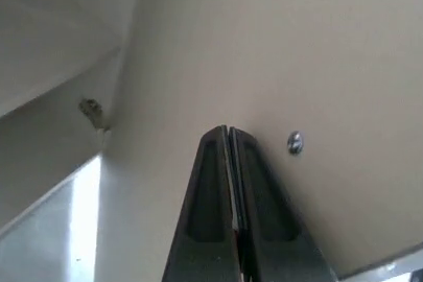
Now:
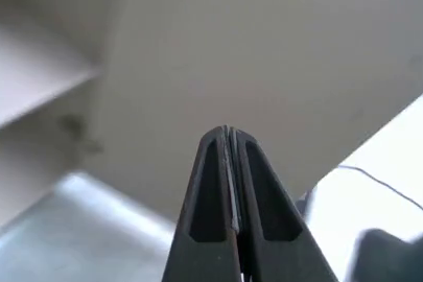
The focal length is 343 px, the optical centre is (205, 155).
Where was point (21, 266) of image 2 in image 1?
[36, 259]
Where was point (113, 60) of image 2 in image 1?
[132, 35]
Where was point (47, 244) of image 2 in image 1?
[63, 236]
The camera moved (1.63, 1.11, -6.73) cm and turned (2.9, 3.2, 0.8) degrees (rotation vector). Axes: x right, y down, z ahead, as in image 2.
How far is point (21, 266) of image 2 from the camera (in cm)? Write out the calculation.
Match in image 1: (36, 259)
Lens distortion: small
With the camera's turn undone = (36, 259) rotated by (-2.9, -3.2, -0.8) degrees = (10, 284)
Shift in y = 284 − 266 = 18 px
Pixels from centre = 284 − 155 = 129 px
Depth = (focal length × move down − pixels from centre × move ahead) ÷ shift = (343 × 1.11 − 129 × (-6.73)) ÷ 18 = (380.73 − (-868.17)) ÷ 18 = 1248.9 ÷ 18 = 69.4 cm
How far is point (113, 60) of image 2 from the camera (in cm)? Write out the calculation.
Match in image 1: (132, 35)
Lens distortion: small
With the camera's turn undone = (132, 35) rotated by (-2.9, -3.2, -0.8) degrees = (112, 54)
Shift in y = 54 − 60 = -6 px, too small to triangulate
Depth by eye ≈ 50.6 cm
